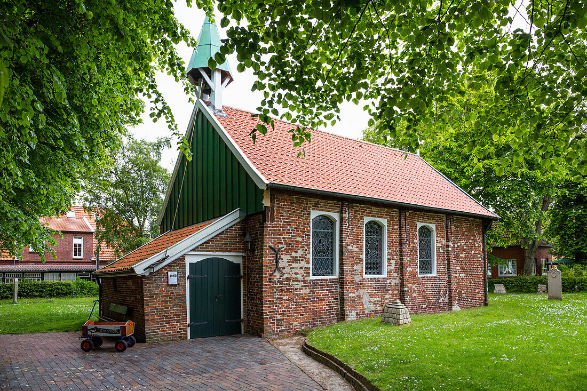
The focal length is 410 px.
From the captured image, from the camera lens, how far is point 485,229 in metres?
18.6

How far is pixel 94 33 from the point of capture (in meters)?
6.25

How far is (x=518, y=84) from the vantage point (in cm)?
604

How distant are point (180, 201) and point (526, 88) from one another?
41.9 ft

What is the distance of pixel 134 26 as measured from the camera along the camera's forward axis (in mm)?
7023

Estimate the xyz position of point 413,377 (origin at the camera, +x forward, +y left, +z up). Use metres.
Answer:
(6.73, -1.94, -2.95)

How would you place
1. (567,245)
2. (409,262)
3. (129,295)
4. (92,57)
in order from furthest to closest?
1. (567,245)
2. (409,262)
3. (129,295)
4. (92,57)

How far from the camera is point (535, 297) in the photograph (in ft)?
70.4

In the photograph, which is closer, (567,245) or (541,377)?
(541,377)

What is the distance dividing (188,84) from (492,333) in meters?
9.11

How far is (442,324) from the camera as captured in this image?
11578 mm

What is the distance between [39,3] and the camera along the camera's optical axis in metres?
6.30

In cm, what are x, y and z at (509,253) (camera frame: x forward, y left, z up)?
(3612, -1881, -502)

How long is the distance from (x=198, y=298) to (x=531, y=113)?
29.4ft

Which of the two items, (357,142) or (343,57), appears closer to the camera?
(343,57)

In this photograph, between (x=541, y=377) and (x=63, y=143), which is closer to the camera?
(x=541, y=377)

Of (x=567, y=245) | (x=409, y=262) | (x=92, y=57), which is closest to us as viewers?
(x=92, y=57)

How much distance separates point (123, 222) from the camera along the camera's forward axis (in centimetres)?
2933

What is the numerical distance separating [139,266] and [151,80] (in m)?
4.53

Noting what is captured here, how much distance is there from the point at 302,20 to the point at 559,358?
7.40 meters

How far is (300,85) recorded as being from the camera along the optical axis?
264 inches

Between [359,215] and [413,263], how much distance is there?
3119 millimetres

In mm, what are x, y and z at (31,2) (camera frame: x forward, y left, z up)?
(6555, 4138, 3045)
